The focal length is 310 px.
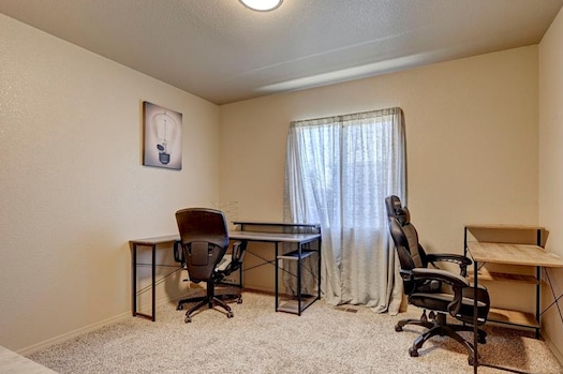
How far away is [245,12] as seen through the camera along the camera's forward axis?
7.35ft

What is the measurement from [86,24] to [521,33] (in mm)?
3479

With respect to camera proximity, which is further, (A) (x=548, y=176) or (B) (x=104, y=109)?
(B) (x=104, y=109)

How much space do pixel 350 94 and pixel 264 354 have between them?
2747 millimetres

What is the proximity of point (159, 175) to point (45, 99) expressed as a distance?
1238 millimetres

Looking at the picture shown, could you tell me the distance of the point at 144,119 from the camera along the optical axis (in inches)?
134

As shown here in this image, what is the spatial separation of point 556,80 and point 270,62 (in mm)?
2389

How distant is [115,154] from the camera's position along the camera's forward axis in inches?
123

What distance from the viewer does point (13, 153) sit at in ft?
8.00

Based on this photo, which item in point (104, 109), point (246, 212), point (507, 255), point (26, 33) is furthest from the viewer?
point (246, 212)

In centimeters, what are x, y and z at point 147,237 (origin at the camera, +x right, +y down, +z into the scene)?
(-143, 54, 343)

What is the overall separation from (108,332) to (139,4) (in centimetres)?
266

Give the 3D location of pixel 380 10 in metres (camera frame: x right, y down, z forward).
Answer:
(0.72, -1.28, 2.17)

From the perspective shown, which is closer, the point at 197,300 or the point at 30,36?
the point at 30,36

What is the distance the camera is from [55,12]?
2345 millimetres

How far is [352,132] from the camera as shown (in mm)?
3383

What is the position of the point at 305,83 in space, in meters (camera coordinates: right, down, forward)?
(0.29, -1.22, 3.59)

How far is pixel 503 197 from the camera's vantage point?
2.65 meters

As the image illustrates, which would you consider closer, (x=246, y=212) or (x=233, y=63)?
(x=233, y=63)

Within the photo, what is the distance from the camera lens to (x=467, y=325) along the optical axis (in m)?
2.49

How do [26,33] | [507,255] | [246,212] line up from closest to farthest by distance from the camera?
[507,255]
[26,33]
[246,212]

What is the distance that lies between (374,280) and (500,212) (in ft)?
4.49

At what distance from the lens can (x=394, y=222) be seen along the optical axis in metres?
2.37
